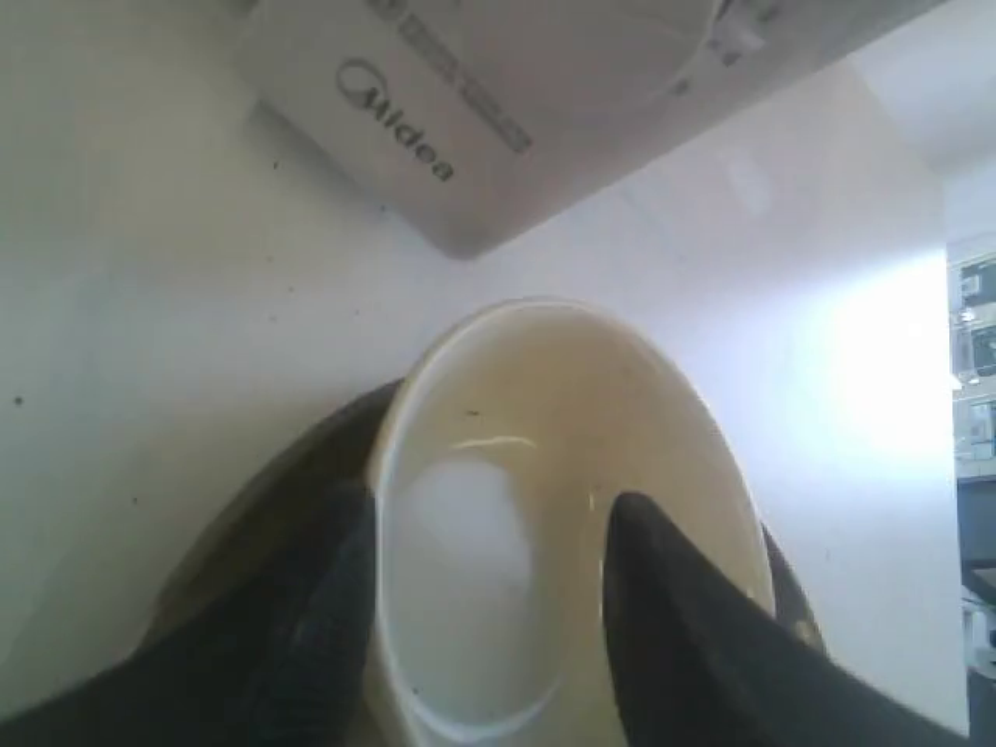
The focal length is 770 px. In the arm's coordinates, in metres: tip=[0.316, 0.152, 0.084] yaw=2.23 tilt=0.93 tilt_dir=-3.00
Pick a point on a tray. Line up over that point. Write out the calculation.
Tray: pixel (257, 531)
Spot straight below the gripper: (285, 589)
Offset right in the image ≈ -0.013 m
Offset up in the image ≈ 0.010 m
Image right, in the arm's axes = (cos(yaw), sin(yaw)) = (cos(2.23), sin(2.23)) = (-0.612, 0.790)
Image up, in the arm's axes = (-sin(yaw), cos(yaw)) = (-0.790, -0.612)
Move = offset right × image right + offset up × image up = -0.013 × (-0.612, 0.790) + 0.010 × (-0.790, -0.612) = (0.000, -0.016) m
New position = tip + move = (0.316, 0.152) + (0.000, -0.016) = (0.316, 0.136) m
Length of the move = √(0.000² + (-0.016)²) = 0.016 m
Lined up already (within 0.02 m)? 0.016 < 0.02, so yes
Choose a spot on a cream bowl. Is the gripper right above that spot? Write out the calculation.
Cream bowl: pixel (545, 405)
Spot straight below the gripper: (285, 589)
Offset right in the image ≈ 0.063 m
Offset up in the image ≈ 0.054 m
Image right, in the arm's axes = (cos(yaw), sin(yaw)) = (cos(2.23), sin(2.23)) = (-0.612, 0.790)
Image up, in the arm's axes = (-sin(yaw), cos(yaw)) = (-0.790, -0.612)
Move = offset right × image right + offset up × image up = 0.063 × (-0.612, 0.790) + 0.054 × (-0.790, -0.612) = (-0.081, 0.017) m
New position = tip + move = (0.316, 0.152) + (-0.081, 0.017) = (0.235, 0.169) m
Length of the move = √((-0.081)² + 0.017²) = 0.083 m
Lined up (within 0.02 m)? 0.083 ≥ 0.02, so no
